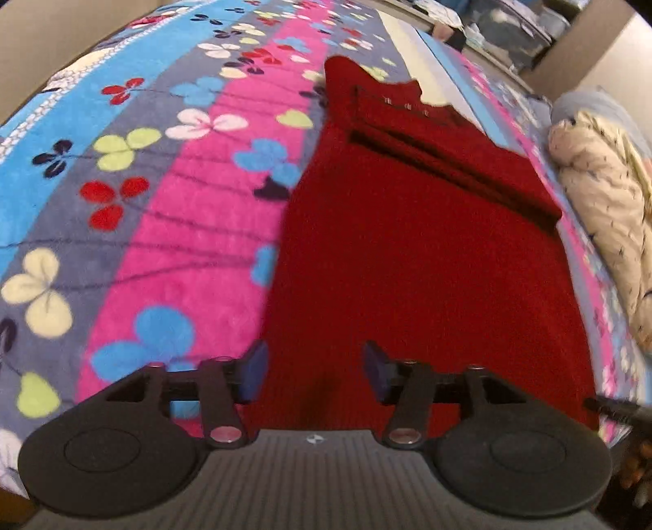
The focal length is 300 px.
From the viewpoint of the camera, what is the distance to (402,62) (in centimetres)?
63.7

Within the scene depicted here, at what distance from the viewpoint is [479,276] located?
297 millimetres

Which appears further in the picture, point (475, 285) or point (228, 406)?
point (475, 285)

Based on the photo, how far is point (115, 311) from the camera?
6.73 inches

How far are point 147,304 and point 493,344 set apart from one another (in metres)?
0.304

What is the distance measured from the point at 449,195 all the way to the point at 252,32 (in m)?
0.493

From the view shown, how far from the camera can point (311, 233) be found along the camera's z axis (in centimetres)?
24.5

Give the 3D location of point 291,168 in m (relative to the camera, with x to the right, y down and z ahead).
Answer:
(-0.025, -0.104, 0.290)

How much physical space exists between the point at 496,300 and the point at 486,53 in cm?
222.0

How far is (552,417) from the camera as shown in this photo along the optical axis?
5.4cm

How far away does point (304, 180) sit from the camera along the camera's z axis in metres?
0.258

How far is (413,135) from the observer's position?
342 mm

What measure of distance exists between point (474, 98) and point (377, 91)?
2.046ft

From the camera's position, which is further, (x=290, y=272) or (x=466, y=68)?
(x=466, y=68)

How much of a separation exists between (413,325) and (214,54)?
471mm

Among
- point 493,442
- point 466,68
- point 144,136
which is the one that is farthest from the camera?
point 466,68

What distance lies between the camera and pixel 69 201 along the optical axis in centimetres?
18.7

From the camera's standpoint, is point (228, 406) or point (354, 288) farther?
point (354, 288)

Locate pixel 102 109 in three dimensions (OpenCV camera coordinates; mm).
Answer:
(-244, -185, 242)

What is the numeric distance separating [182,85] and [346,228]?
0.923 ft

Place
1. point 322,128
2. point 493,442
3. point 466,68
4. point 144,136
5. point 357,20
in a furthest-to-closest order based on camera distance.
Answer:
point 466,68, point 357,20, point 322,128, point 144,136, point 493,442

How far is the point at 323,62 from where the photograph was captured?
1.513 feet

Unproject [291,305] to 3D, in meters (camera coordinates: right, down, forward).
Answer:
(-0.018, 0.023, 0.214)
